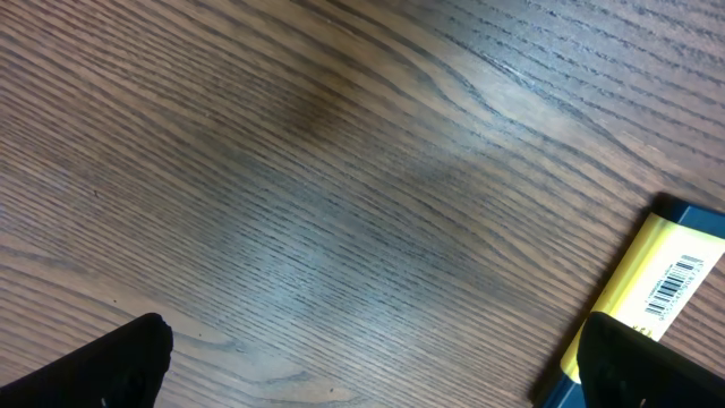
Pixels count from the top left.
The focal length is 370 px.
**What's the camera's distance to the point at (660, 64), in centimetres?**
About 12.6 centimetres.

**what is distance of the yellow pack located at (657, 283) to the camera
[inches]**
About 5.8 inches.

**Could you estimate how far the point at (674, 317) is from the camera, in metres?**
About 0.159 metres.

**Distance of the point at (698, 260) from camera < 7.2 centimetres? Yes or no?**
No.

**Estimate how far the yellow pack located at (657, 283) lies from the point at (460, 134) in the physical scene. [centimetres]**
About 10.2 centimetres.

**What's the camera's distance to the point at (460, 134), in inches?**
About 5.5 inches.

